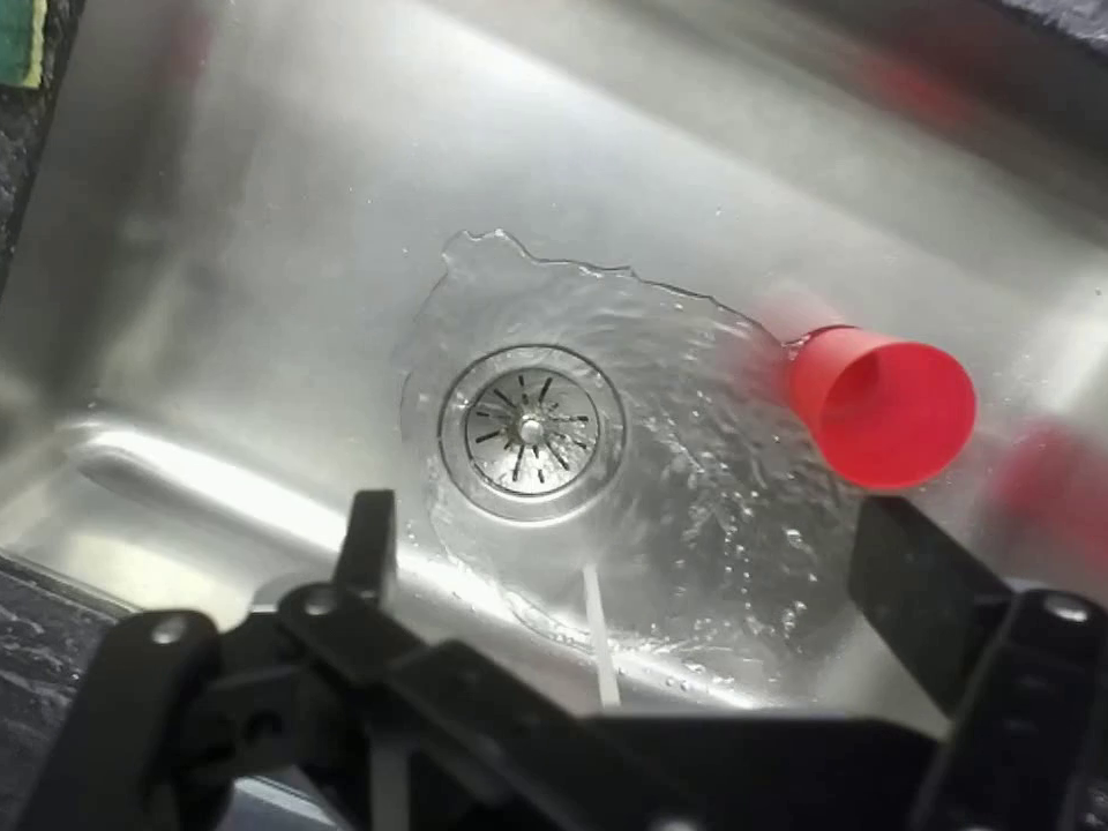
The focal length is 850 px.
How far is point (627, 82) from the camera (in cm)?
44.6
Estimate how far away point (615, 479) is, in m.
0.522
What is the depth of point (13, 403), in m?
0.431
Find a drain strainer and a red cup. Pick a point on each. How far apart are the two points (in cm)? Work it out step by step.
Drain strainer: at (534, 417), depth ≈ 51.1 cm
Red cup: at (883, 402), depth ≈ 42.3 cm
Gap across the image ≈ 16.8 cm
Depth gap = 51.1 - 42.3 = 8.8 cm
Total distance = sqrt(gap across the image^2 + depth gap^2) = sqrt(16.8^2 + 8.8^2) = 19.0 cm
